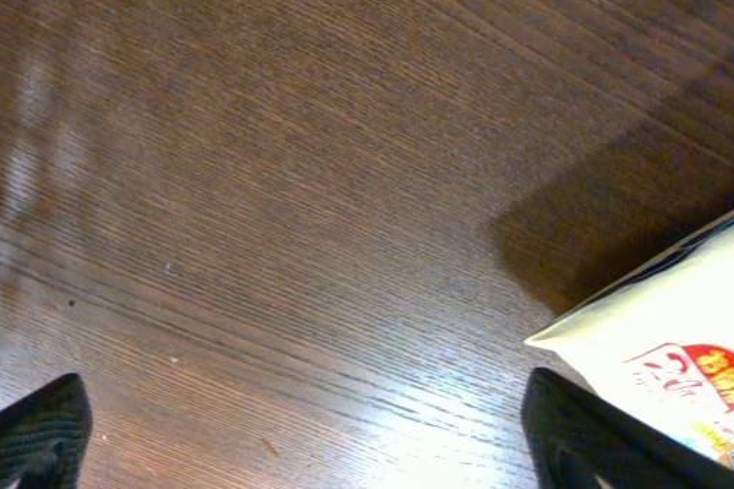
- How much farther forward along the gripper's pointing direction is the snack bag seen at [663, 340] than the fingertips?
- It's 5.8 cm.
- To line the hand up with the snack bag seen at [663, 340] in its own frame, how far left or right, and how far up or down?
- It's 12.3 cm to the right and 3.3 cm down in the gripper's frame.
